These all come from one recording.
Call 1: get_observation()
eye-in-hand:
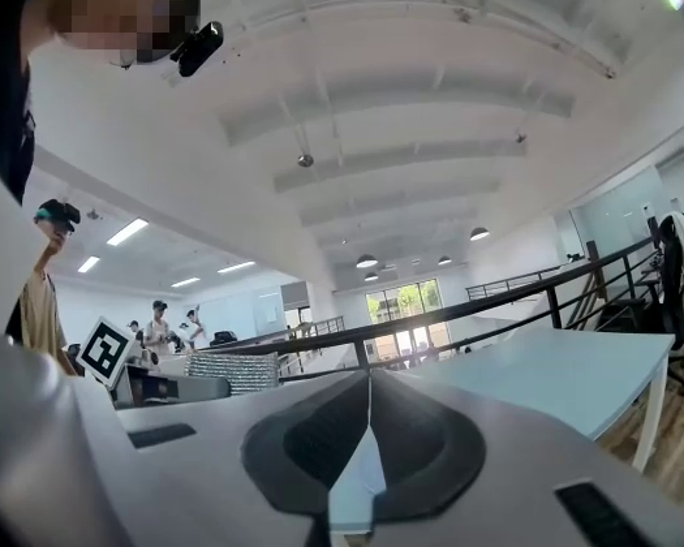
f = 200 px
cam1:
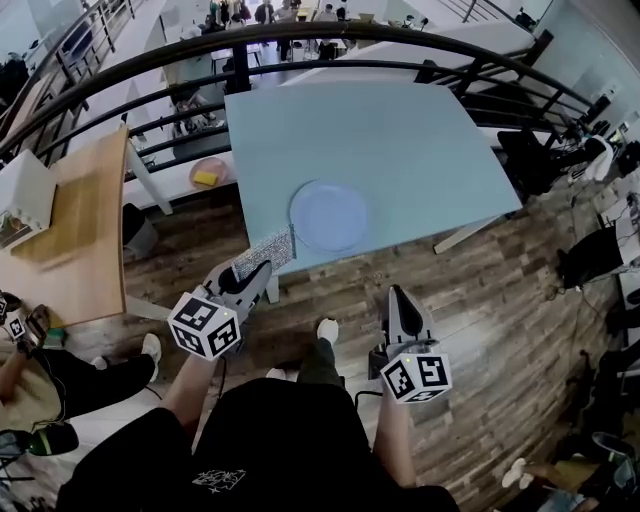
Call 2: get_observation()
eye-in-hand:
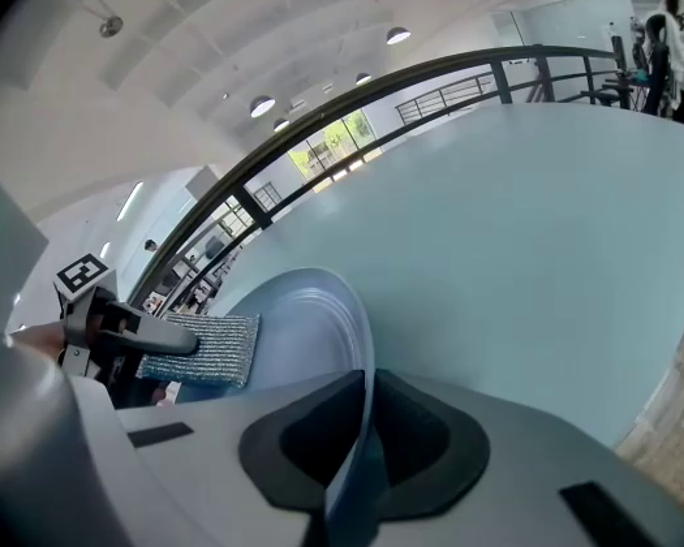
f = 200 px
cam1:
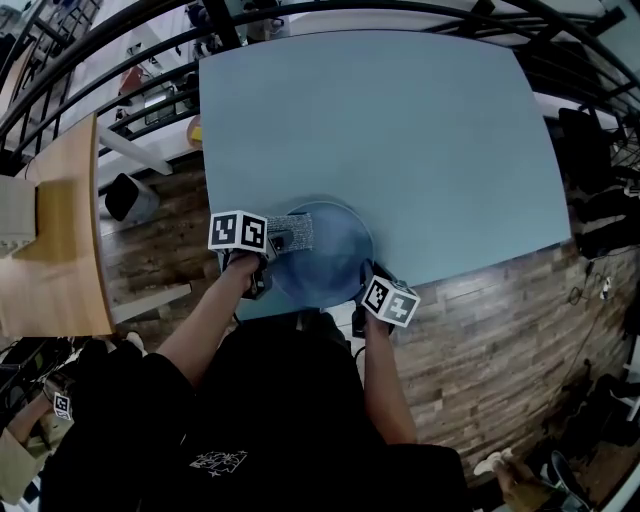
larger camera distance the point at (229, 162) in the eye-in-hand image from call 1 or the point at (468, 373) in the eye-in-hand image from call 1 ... the point at (229, 162) in the eye-in-hand image from call 1
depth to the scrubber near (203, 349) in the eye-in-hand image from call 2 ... 0.6 feet
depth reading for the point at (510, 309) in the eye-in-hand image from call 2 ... 0.3 feet
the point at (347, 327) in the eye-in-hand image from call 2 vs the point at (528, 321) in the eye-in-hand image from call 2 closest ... the point at (528, 321) in the eye-in-hand image from call 2
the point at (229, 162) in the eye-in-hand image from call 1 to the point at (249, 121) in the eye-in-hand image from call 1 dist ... 2.1 feet
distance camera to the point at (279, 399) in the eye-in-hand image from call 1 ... 0.2 feet
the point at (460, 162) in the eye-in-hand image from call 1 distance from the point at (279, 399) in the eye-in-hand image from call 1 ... 16.7 feet
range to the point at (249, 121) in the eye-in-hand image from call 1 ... 7.6 feet
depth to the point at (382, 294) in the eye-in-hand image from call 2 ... 0.6 feet
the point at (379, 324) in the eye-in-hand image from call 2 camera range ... 0.5 feet
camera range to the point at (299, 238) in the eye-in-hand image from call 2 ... 1.4 feet
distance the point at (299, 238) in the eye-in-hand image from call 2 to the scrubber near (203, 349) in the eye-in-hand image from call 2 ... 0.9 feet
